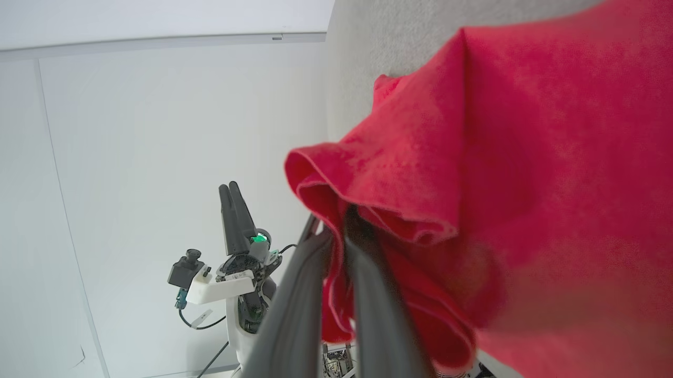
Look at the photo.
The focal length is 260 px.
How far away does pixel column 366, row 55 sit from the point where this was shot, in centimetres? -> Around 31.4 cm
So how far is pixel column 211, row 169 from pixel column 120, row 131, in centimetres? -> Around 28.6 cm
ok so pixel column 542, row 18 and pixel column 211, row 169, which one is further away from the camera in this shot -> Pixel column 211, row 169
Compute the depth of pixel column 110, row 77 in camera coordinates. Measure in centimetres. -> Around 71.8 cm
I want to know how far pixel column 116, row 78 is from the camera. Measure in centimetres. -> Around 72.2 cm
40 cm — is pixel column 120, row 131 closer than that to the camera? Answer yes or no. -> No
